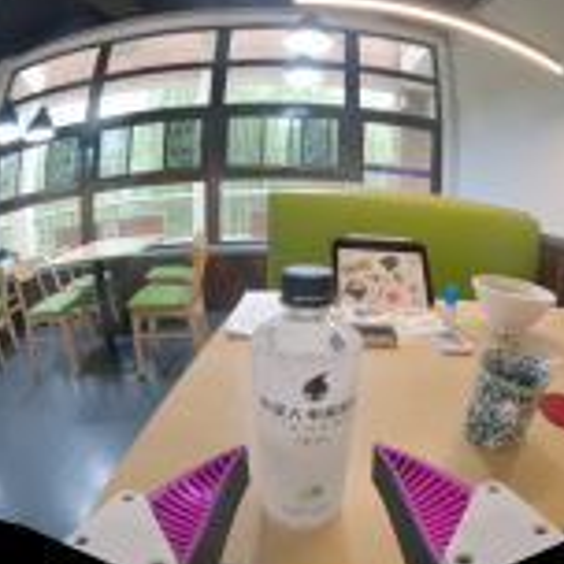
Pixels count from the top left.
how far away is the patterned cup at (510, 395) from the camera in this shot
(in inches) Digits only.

9.3

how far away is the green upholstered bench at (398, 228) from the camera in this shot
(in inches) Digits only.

50.9

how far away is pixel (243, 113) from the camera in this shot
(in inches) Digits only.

113.9

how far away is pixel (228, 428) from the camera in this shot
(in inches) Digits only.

12.7

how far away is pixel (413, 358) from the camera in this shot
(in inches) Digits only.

18.9

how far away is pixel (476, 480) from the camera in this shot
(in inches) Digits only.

8.6

